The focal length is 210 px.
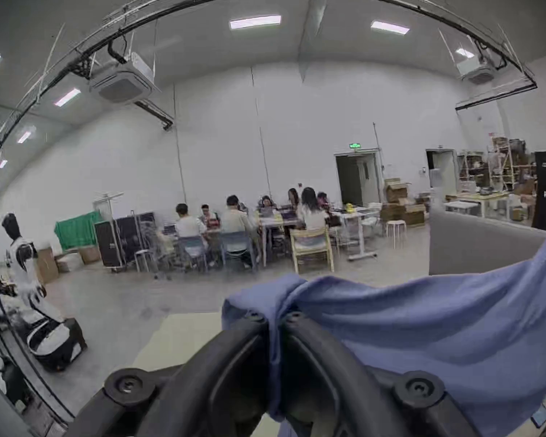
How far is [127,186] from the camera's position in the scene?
19.157ft

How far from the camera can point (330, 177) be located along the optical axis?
19.597ft

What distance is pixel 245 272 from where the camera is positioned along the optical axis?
348.4 cm

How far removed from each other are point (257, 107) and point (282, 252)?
4355 millimetres

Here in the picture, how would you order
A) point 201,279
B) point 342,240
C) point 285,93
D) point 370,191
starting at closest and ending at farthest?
1. point 201,279
2. point 342,240
3. point 285,93
4. point 370,191

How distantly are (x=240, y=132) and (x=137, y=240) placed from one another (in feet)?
14.078

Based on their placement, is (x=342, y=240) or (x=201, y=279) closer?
(x=201, y=279)

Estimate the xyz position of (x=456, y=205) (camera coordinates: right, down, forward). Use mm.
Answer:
(3646, -247, 3030)

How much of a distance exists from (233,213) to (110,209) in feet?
19.274

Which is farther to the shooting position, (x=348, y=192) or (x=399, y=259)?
(x=348, y=192)

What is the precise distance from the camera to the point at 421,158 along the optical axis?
235.44 inches

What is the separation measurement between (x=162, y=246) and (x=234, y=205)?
65.06 inches

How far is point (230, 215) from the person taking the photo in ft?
10.187

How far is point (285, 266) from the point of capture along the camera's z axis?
351.7cm

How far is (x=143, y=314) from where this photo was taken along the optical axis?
87.75 inches

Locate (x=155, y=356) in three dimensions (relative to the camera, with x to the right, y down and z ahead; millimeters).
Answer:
(-679, 798, 893)

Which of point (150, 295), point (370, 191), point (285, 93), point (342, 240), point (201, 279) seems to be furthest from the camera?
point (370, 191)

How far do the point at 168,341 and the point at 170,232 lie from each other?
10.958 feet

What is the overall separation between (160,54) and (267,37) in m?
2.977

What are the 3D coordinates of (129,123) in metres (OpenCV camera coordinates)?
(-5.014, -3.281, 5.582)

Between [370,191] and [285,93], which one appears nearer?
[285,93]

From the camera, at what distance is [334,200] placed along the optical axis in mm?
6052

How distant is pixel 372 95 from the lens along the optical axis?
567.1 centimetres
